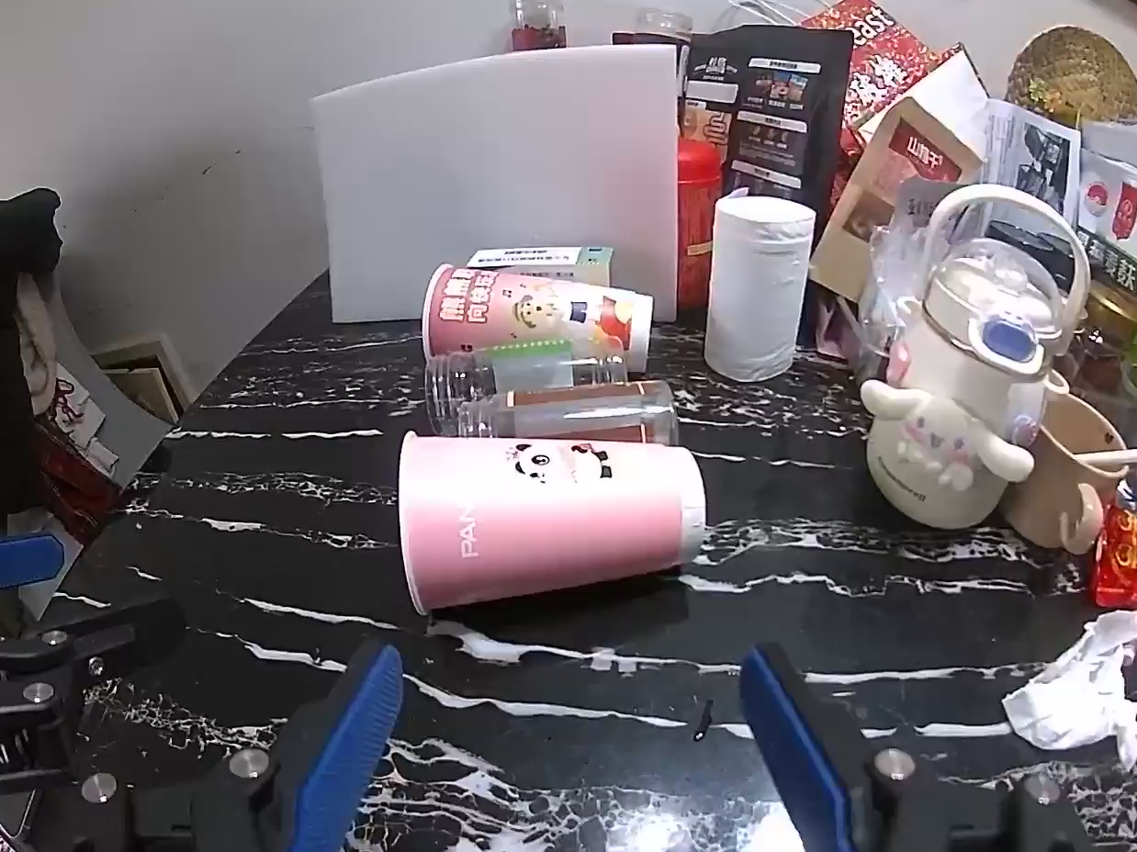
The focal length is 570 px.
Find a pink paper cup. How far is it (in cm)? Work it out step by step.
Position in the image: (499, 518)
Edge pixels: (399, 523), (703, 523)
Span in the image = 703 − 399 = 304 px
Real span ≈ 13.9 cm
Depth = focal length × real span / span in the image = 570 × 13.9 / 304 = 26.1 cm
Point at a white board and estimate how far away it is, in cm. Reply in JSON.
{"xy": [524, 149], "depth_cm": 41.6}
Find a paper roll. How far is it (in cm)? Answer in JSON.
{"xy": [764, 236], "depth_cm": 33.9}
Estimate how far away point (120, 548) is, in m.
0.34
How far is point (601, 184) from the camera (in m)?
0.42
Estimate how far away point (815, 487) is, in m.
0.34
